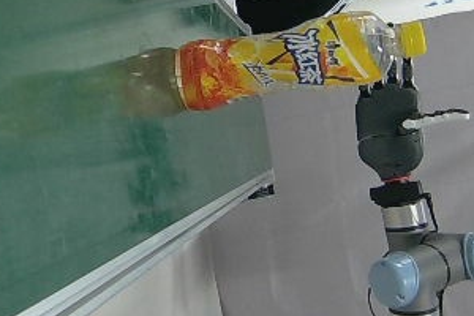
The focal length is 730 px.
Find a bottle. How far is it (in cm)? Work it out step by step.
Pixel: (345, 48)
Endpoints: (295, 28), (304, 86)
Size in pixels = √((304 − 295)² + (86 − 28)²) = 59 px
Actual size ≈ 5.5 cm
Distance = focal length × actual size / size in pixels = 730 × 5.5 / 59 = 68.1 cm
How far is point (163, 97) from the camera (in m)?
0.60
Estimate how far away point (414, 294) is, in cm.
109.2
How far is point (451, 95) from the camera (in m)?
1.56
